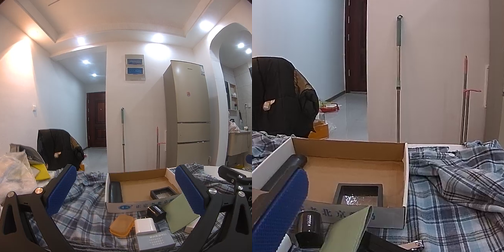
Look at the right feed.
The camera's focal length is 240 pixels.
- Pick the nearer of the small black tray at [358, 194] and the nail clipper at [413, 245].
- The nail clipper.
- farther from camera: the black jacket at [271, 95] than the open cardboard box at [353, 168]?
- Yes.
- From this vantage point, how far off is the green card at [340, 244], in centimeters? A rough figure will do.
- 23 centimeters.
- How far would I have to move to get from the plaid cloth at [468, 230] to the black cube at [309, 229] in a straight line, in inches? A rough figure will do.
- 8 inches.
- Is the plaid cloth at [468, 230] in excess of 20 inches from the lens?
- No.
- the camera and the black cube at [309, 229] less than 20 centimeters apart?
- No.
